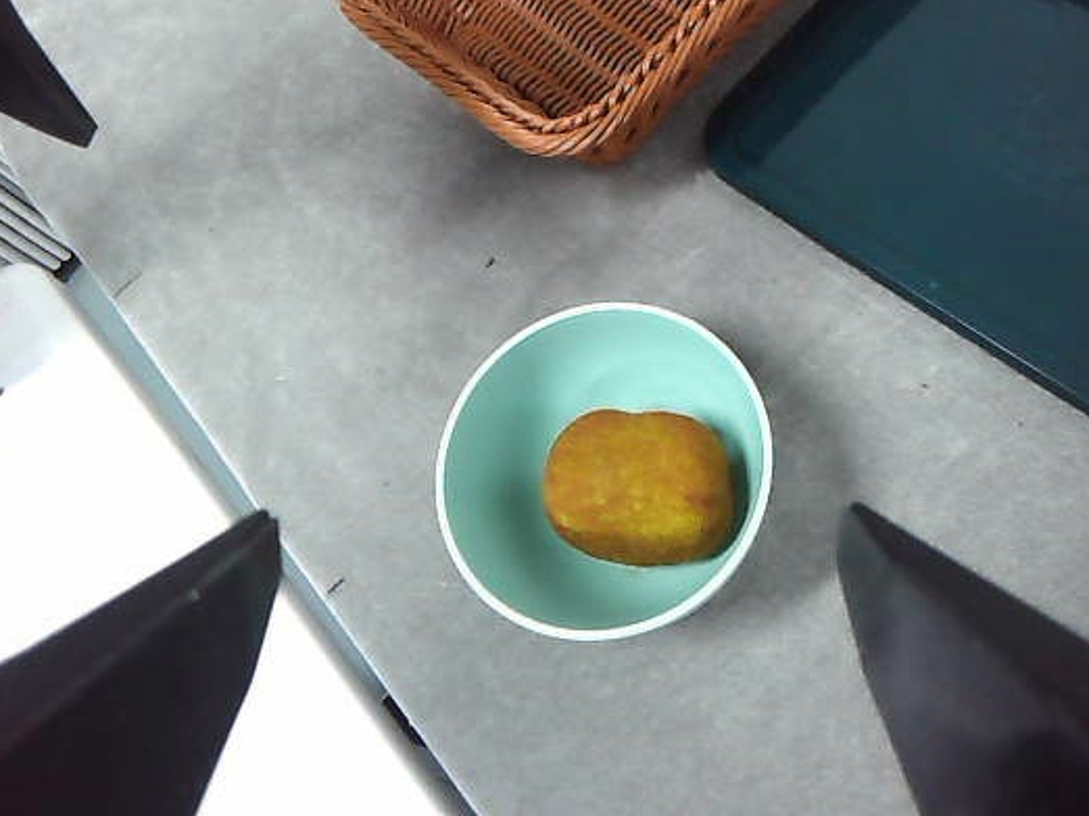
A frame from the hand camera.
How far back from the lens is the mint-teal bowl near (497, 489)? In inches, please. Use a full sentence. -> From the viewpoint of this photo, the mint-teal bowl near (497, 489) is 14.3 in away.
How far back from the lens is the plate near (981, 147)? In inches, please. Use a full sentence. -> From the viewpoint of this photo, the plate near (981, 147) is 15.2 in away.
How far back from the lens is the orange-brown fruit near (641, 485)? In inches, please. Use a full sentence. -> From the viewpoint of this photo, the orange-brown fruit near (641, 485) is 12.8 in away.
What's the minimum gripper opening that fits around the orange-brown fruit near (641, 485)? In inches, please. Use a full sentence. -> Measured across, the orange-brown fruit near (641, 485) comes to 2.8 in.
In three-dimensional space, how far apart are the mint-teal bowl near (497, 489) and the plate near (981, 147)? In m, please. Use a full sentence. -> The distance separating the mint-teal bowl near (497, 489) and the plate near (981, 147) is roughly 0.240 m.
